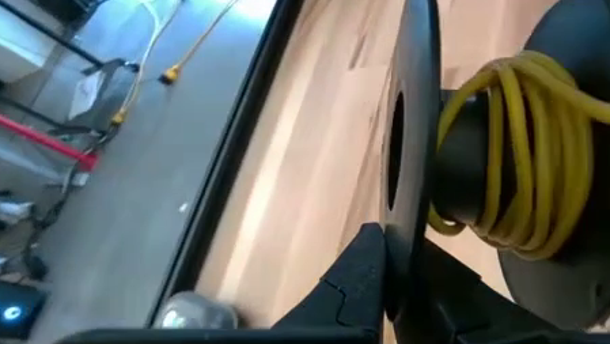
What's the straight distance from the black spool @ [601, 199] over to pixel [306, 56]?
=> About 1.3 feet.
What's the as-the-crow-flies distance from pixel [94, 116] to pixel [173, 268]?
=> About 10.3 feet.
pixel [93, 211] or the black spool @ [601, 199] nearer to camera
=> The black spool @ [601, 199].
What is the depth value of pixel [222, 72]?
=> About 8.0 feet.
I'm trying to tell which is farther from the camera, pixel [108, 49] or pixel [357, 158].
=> Pixel [108, 49].
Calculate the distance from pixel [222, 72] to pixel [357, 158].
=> About 7.2 feet.
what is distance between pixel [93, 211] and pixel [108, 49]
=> About 5.5 feet.
